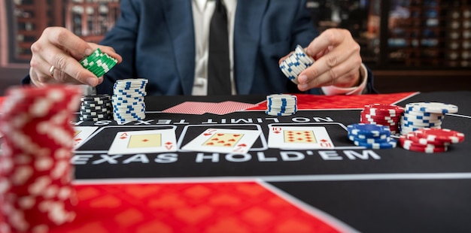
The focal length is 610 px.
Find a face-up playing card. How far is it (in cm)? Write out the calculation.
Position in the image: (223, 140)
Opposite edges: (181, 148), (257, 137)
Size in pixels = sqrt((257 - 181)**2 + (148 - 137)**2) = 77 px
True size ~ 8.8 cm
Distance from the camera = focal length * true size / size in pixels = 610 * 8.8 / 77 = 69.7 cm
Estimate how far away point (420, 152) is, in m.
0.660
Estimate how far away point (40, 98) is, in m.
0.522
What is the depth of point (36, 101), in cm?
52.1
